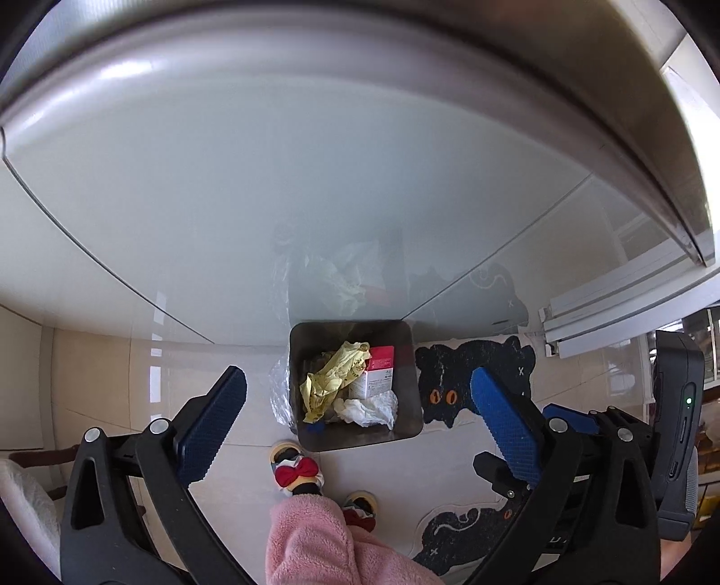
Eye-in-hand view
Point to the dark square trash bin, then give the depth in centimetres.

(408, 357), 44.7 cm

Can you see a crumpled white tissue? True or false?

True.

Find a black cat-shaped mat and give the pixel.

(463, 383)

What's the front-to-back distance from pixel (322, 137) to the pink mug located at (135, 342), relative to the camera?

No pink mug in this image.

